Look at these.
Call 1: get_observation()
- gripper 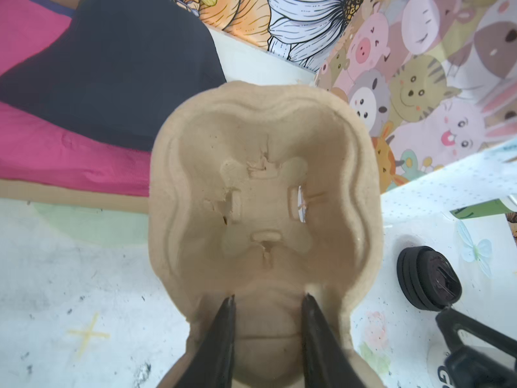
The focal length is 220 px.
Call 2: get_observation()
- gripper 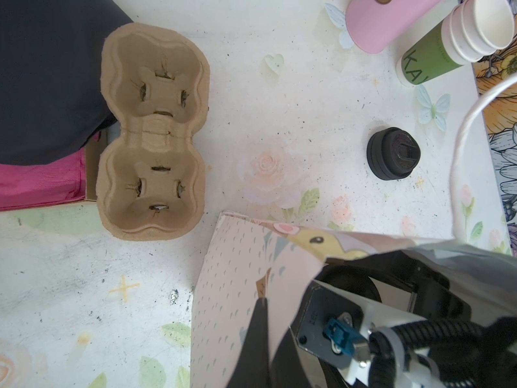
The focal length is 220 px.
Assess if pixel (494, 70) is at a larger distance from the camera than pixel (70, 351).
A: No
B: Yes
B
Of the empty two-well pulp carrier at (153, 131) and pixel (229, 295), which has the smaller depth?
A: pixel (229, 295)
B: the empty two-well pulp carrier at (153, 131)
A
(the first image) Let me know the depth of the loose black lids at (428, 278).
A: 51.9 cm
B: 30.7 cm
B
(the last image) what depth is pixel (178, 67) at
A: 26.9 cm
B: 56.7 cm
A
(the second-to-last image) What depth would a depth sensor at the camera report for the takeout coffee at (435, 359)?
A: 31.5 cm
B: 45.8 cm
A
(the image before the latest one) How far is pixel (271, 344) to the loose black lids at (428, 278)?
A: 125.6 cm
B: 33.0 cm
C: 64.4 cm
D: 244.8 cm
B
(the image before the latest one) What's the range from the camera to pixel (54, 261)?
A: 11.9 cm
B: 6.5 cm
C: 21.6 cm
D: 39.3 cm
C
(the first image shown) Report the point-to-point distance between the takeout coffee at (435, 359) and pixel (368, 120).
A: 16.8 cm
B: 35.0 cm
B
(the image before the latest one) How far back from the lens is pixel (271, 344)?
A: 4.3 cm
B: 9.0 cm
B
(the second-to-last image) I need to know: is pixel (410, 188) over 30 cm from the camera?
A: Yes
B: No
B
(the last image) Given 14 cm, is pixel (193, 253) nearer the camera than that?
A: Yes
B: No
B
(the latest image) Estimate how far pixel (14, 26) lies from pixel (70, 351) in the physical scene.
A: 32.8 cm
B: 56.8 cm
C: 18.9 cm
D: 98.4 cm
A
